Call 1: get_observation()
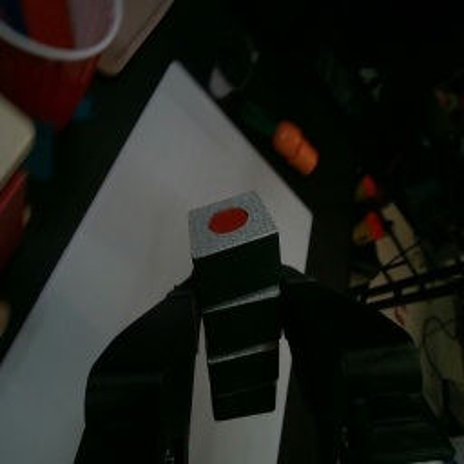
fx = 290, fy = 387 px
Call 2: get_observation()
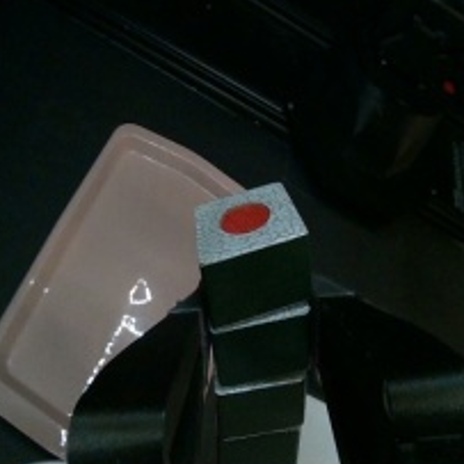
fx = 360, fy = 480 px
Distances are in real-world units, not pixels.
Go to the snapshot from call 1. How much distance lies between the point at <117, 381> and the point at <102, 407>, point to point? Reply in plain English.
Straight-line distance, the point at <117, 381> to the point at <102, 407>: 0.005 metres.
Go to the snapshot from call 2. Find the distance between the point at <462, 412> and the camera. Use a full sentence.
In camera coordinates, the point at <462, 412> has a depth of 0.070 metres.
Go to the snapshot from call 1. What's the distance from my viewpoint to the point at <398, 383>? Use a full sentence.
The point at <398, 383> has a depth from the camera of 0.073 metres.
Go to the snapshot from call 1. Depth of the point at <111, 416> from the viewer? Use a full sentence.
The distance from the camera to the point at <111, 416> is 0.069 metres.
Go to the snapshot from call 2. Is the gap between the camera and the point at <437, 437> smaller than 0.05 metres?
nope
